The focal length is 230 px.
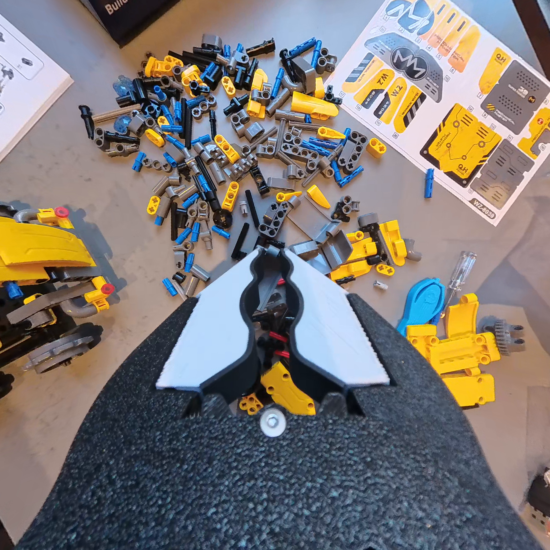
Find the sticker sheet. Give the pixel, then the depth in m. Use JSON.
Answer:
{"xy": [464, 98], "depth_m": 0.198}

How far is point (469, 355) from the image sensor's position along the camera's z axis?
19.3 centimetres

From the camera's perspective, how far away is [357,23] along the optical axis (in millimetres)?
194

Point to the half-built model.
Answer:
[44, 282]

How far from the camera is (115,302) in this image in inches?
7.52

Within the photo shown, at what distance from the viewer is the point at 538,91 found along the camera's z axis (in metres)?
0.20

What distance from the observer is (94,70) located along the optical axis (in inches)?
7.36

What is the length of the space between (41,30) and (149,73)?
0.311ft

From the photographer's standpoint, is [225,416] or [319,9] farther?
[319,9]

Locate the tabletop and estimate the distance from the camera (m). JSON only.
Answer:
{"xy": [89, 184], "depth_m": 0.189}

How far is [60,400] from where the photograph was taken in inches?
7.49

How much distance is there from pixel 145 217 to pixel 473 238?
0.28 metres

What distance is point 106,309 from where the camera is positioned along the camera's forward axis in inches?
6.96

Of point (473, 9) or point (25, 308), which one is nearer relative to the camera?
point (25, 308)

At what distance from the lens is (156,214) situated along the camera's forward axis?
184 millimetres

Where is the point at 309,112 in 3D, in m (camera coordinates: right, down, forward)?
(0.028, -0.132, 0.188)

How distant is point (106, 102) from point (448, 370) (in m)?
0.35

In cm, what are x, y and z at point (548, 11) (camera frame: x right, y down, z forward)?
(23.6, -22.7, 19.9)

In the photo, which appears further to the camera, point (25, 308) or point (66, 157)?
point (66, 157)

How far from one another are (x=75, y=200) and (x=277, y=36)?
215 millimetres
